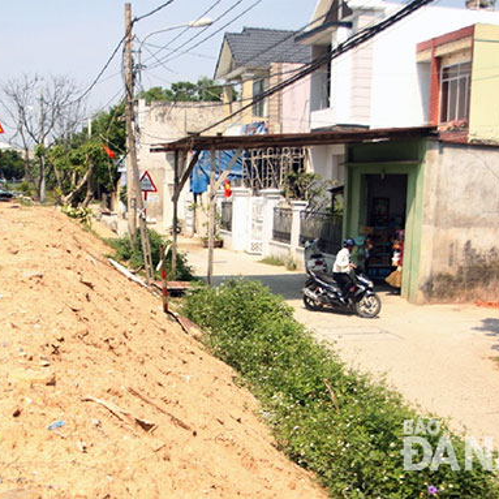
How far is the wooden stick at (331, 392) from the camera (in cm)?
640.6
